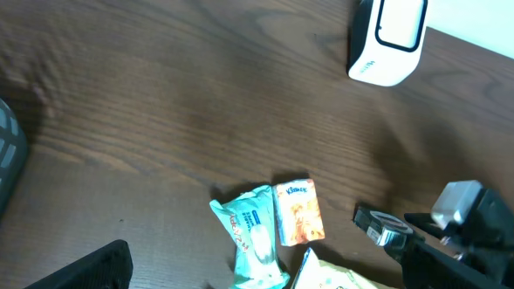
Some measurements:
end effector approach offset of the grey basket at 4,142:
0.15 m
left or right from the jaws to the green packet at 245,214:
Left
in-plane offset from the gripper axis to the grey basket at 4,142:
Left by 0.22 m; down by 0.02 m
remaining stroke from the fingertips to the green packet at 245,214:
0.19 m
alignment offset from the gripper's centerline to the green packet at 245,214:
Left by 0.02 m; down by 0.12 m
